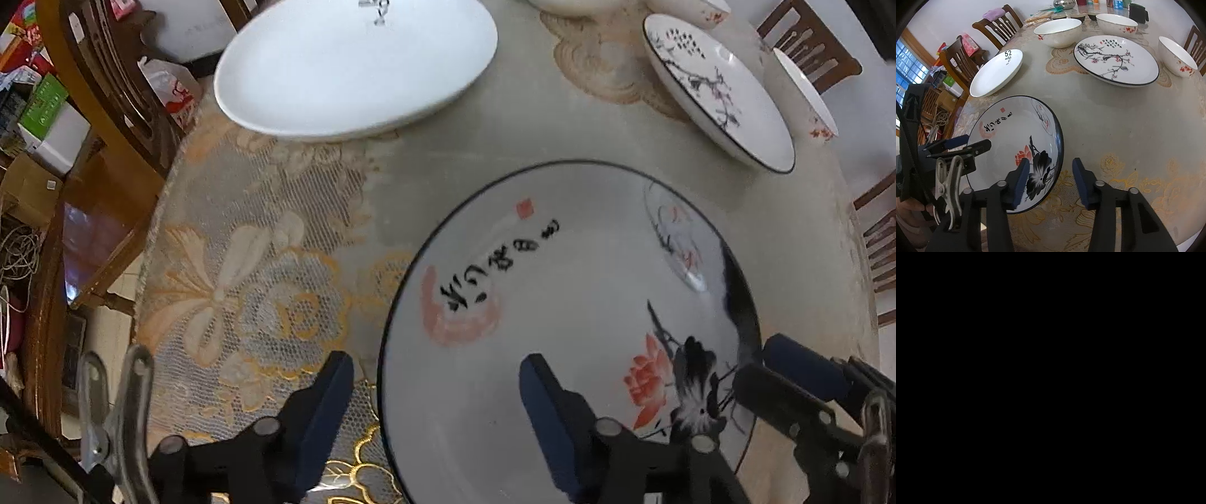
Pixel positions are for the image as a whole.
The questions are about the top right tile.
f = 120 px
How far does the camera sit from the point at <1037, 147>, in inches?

6.6 inches.

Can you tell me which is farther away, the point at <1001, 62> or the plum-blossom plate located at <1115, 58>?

The point at <1001, 62>.

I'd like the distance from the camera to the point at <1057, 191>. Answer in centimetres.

14.7 centimetres.

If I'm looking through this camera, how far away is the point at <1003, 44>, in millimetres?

735 millimetres.

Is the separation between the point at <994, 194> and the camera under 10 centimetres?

Yes.

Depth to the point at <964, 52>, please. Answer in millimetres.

574 millimetres.

